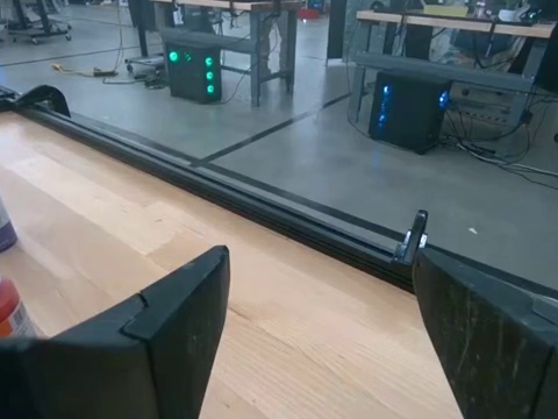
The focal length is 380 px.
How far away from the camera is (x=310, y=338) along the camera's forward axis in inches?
9.96

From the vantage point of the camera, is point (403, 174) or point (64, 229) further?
point (403, 174)

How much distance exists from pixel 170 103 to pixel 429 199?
240.6 centimetres

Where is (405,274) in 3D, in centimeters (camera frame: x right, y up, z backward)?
(10.2, -5.2, -30.1)

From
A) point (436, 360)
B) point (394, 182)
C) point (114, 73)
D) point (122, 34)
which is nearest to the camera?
point (436, 360)

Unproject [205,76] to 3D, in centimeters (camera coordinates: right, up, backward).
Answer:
(-64.0, 115.5, -324.9)

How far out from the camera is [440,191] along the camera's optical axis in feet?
7.198

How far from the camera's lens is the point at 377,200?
2063 millimetres

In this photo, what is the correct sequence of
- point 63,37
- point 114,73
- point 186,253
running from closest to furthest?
point 186,253 < point 114,73 < point 63,37

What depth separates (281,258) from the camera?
0.323 metres

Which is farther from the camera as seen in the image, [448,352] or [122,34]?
[122,34]

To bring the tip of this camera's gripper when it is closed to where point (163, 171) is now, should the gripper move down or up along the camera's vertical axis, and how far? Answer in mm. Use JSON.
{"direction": "up", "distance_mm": 63}

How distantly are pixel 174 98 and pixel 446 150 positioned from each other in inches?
94.68

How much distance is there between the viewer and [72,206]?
15.36 inches

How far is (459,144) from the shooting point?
2791mm

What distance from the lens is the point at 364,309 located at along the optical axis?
275 millimetres

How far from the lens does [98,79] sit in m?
3.988

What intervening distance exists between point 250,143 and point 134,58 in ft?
7.806

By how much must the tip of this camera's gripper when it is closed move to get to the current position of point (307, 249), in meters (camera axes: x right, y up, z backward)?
(0.013, -0.018, -0.225)

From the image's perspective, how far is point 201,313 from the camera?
0.267 feet

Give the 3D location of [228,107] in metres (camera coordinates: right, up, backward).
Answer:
(-0.443, 0.893, -3.290)

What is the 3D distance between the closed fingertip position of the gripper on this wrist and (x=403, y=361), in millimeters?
166

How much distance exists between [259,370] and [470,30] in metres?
2.625

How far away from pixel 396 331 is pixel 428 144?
8.175 ft

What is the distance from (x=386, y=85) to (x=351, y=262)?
2427mm

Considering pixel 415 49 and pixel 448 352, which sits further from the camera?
pixel 415 49

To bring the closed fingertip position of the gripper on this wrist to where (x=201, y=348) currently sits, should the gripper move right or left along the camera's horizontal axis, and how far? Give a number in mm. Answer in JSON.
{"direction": "left", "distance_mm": 30}
